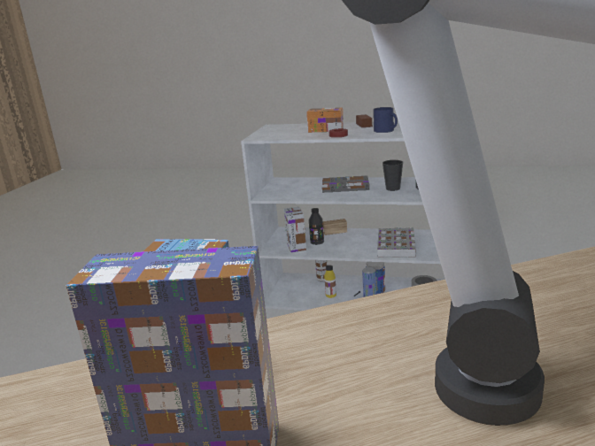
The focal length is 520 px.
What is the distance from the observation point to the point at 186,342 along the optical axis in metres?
0.479

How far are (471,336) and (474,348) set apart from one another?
0.56 inches

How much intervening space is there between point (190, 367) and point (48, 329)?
6.255 feet

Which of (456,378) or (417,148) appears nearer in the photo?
(417,148)

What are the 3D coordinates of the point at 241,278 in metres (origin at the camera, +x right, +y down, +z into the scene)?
(-0.048, 0.048, 0.452)

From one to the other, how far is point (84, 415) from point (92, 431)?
0.113ft

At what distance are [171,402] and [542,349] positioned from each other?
47.5cm

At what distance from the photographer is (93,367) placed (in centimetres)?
49.5

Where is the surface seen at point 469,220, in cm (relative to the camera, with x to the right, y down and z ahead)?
(17.0, -0.2, 50.8)

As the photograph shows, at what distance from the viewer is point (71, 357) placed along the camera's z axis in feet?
6.380

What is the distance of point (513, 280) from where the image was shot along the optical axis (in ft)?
1.776

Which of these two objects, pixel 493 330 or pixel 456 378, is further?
pixel 456 378

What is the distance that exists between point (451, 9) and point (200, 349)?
37.9cm

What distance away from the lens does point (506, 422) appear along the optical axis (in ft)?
1.812

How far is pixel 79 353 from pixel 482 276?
1.800 m

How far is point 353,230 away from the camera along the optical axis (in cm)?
222.5

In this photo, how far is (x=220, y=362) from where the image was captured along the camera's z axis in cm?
48.5

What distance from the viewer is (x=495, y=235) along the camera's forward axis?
518 millimetres

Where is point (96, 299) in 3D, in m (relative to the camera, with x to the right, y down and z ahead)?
(-0.177, 0.068, 0.467)

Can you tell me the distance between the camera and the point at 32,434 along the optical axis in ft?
2.011
